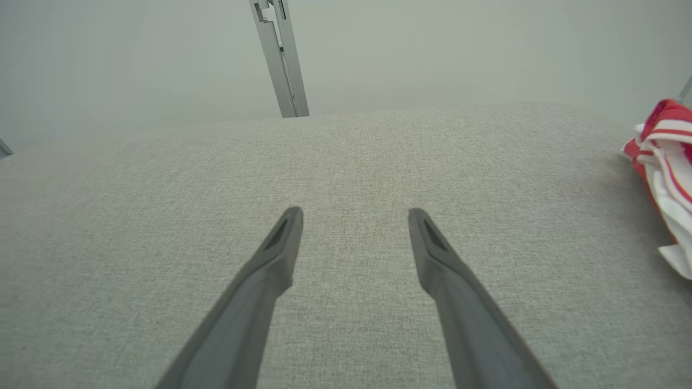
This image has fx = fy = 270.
I'd like the distance from the camera to pixel x=218, y=66. (Unit: inches) -> 24.9
How far away from the viewer does pixel x=66, y=43 sit (inches)? -> 23.6
What distance is pixel x=593, y=219 from the camera at (inches)? -> 7.8
